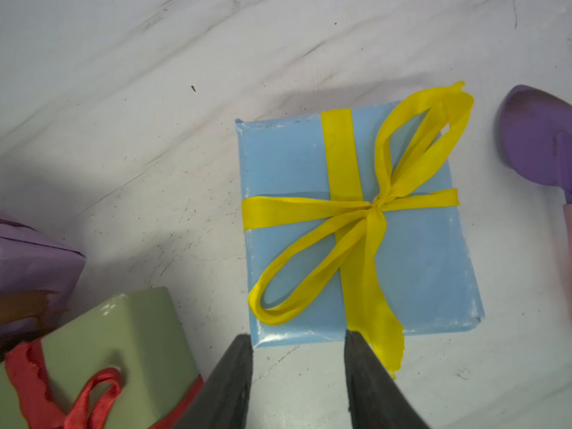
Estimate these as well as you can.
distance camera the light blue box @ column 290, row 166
151 mm
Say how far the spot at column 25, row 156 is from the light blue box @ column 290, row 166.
309 mm
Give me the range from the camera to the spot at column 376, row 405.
62 mm
